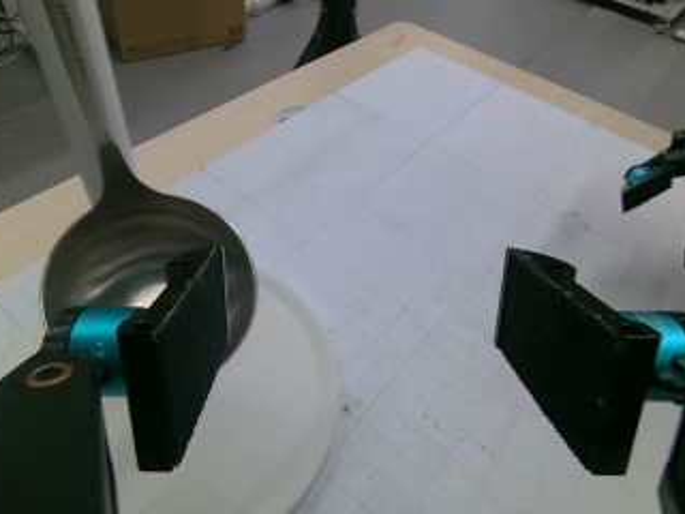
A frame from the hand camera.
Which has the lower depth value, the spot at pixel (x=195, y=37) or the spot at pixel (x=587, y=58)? The spot at pixel (x=195, y=37)
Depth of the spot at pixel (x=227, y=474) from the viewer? 25.3 cm
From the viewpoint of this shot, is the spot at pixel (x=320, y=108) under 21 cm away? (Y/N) N
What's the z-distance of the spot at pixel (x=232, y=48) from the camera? 193.2 cm
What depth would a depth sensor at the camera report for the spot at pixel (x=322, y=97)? 57.4 cm
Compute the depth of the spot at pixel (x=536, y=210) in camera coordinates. 46.2 cm
